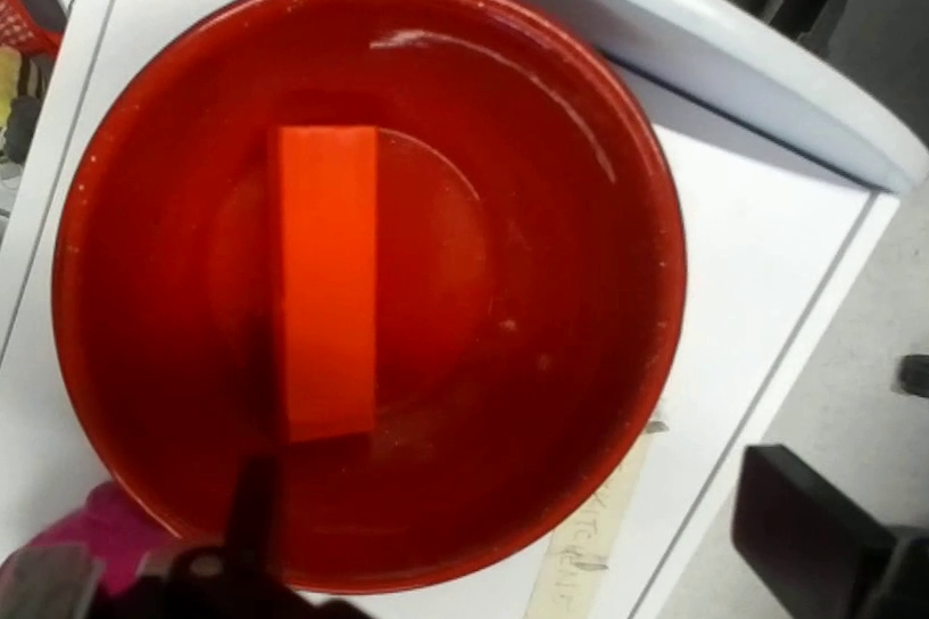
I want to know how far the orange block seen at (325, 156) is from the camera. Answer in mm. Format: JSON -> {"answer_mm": 228}
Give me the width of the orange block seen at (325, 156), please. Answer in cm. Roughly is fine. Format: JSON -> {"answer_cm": 3}
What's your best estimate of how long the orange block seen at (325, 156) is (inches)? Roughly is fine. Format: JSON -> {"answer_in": 4}
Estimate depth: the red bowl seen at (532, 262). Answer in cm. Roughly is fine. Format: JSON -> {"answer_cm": 25}
